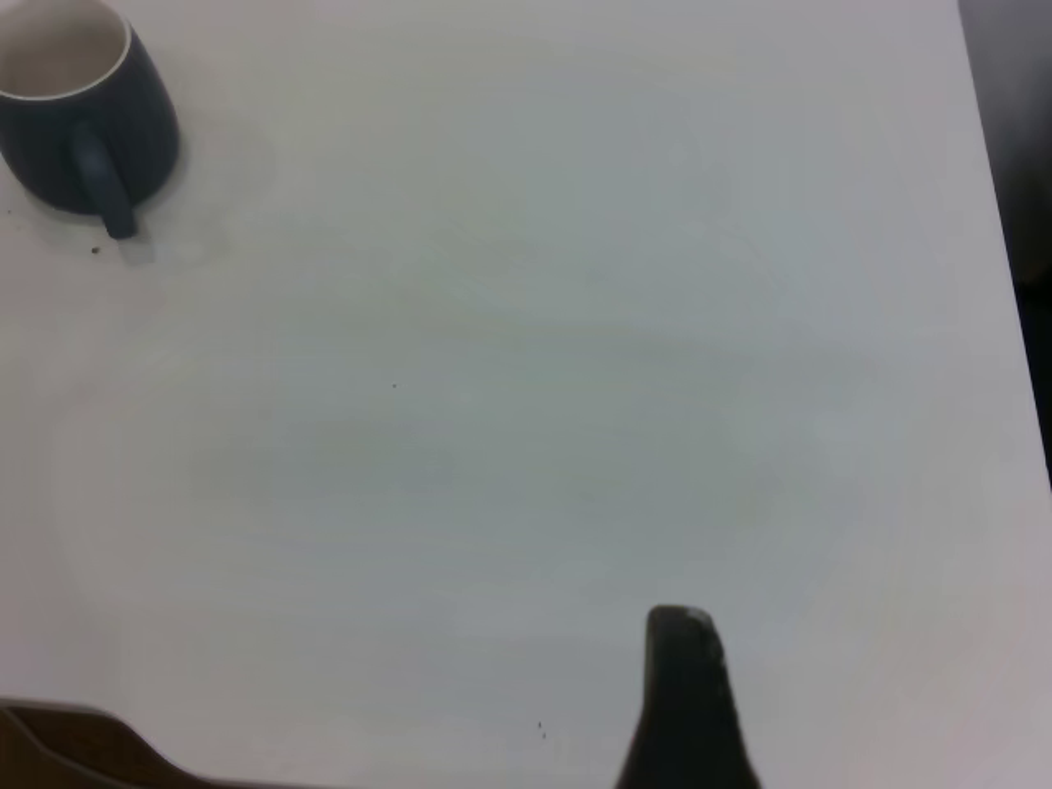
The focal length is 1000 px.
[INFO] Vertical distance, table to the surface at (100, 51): 0.068 metres.
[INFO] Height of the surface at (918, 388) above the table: 0.000 metres.
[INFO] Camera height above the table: 0.460 metres.
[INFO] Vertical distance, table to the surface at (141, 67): 0.067 metres.
